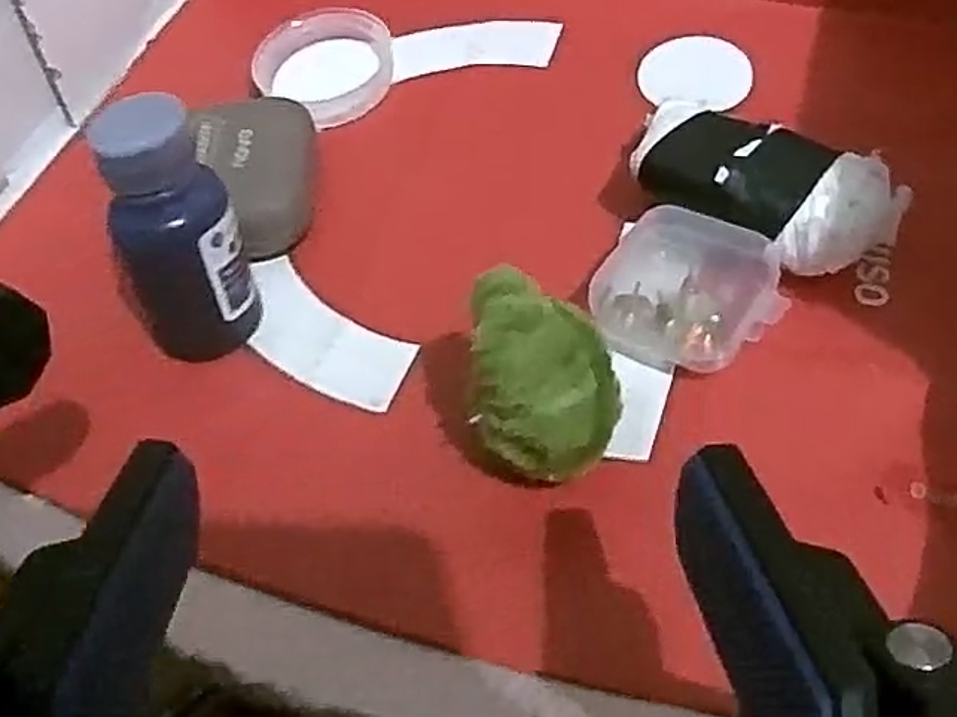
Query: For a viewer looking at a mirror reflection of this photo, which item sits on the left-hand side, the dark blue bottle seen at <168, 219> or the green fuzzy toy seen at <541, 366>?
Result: the green fuzzy toy
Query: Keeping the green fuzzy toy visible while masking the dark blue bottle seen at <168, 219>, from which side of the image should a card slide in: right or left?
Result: left
